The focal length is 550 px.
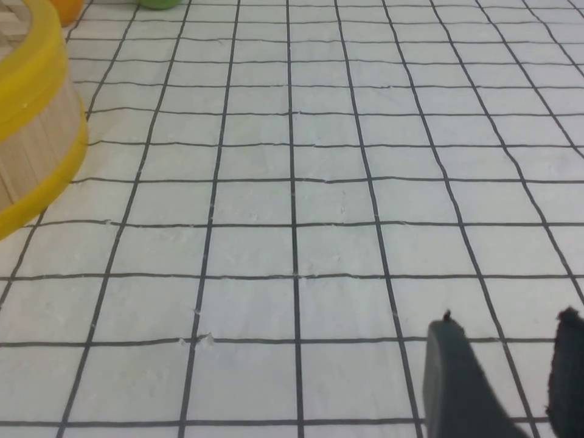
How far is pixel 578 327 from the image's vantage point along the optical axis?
101 mm

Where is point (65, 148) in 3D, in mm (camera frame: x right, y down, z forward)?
(-136, -42, 334)

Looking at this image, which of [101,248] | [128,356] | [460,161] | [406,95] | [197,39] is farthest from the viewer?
[197,39]

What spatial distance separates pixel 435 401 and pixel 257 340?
0.591ft

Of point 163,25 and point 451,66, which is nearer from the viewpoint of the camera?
point 451,66

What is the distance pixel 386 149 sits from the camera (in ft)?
1.224

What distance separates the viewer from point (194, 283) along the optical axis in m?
0.285

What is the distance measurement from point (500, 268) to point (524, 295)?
0.020 meters

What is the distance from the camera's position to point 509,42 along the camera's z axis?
0.495m

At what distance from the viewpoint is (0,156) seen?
0.941ft

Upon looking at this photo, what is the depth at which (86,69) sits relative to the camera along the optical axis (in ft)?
1.486

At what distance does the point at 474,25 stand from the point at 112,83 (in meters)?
0.331

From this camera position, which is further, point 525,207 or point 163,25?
point 163,25

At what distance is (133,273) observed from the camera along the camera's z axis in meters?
0.289

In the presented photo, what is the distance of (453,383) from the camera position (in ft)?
0.286

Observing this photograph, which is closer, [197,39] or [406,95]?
[406,95]

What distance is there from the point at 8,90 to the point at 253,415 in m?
0.199

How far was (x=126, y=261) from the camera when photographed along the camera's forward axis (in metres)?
0.296

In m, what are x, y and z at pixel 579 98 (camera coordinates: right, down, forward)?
(0.218, -0.091, 0.422)

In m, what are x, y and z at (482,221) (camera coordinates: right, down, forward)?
(0.111, 0.001, 0.321)

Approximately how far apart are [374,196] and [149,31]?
0.293m

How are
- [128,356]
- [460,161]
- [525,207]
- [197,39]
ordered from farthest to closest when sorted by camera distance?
[197,39] → [460,161] → [525,207] → [128,356]

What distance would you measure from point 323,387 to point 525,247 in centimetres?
14.4
